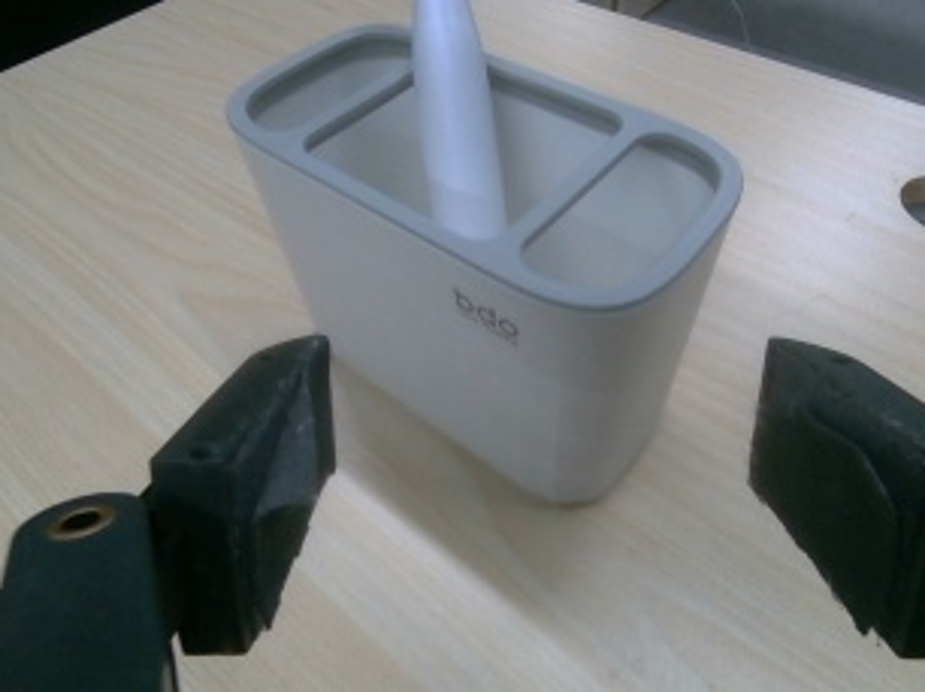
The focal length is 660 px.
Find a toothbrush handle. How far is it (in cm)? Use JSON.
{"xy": [454, 107], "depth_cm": 20.1}
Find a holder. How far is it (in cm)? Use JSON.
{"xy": [479, 333], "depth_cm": 17.6}
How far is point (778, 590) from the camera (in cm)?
21.5
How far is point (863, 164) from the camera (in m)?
0.35
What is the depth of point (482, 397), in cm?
20.4
